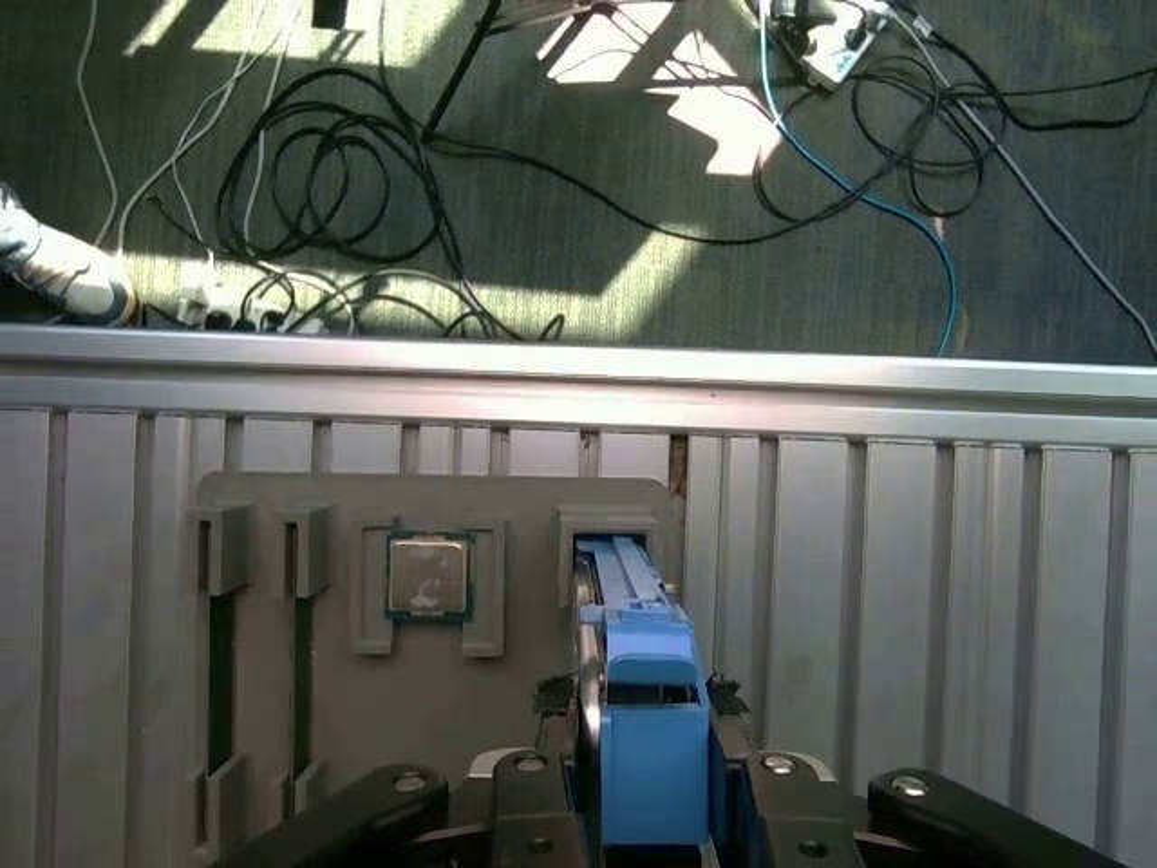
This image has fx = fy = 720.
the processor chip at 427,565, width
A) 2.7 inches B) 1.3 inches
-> B
